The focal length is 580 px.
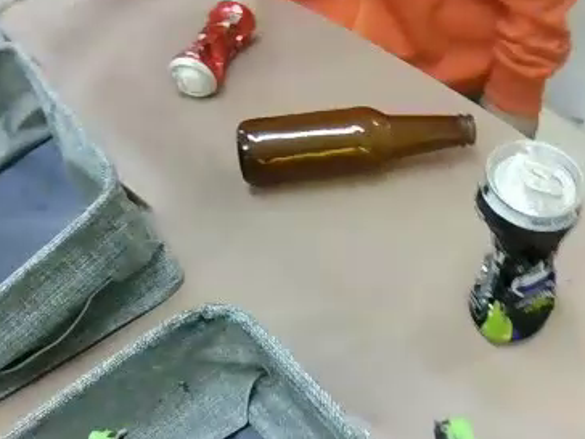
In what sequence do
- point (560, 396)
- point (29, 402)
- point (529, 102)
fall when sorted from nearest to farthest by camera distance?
point (560, 396)
point (29, 402)
point (529, 102)

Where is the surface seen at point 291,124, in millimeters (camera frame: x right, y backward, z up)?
(0, -458, 76)

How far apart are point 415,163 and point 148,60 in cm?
34.9

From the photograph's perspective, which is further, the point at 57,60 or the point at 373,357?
the point at 57,60

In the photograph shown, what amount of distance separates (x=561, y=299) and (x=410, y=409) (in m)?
0.14

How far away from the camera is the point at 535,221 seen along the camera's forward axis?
0.890 ft

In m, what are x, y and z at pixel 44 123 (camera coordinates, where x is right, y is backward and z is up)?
(-0.259, -0.568, 0.106)

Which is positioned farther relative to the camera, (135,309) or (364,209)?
(364,209)

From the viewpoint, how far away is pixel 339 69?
1.915ft

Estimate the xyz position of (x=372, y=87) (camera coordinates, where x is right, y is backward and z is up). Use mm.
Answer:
(78, -557, 130)

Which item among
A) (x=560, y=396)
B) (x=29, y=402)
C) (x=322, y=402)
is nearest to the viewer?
(x=322, y=402)

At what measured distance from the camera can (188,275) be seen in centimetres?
43.6

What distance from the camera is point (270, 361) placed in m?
0.31

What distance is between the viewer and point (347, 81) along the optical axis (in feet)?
1.86

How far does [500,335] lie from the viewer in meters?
0.35

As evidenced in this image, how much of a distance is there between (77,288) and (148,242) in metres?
0.07

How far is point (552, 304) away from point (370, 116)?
0.666ft

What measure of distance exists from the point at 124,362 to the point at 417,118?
0.971ft

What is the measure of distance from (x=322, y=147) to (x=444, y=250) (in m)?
0.12

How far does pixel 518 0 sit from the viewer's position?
1.960 feet

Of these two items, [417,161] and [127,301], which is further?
[417,161]

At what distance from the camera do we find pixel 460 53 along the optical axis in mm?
690

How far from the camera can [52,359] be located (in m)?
0.39
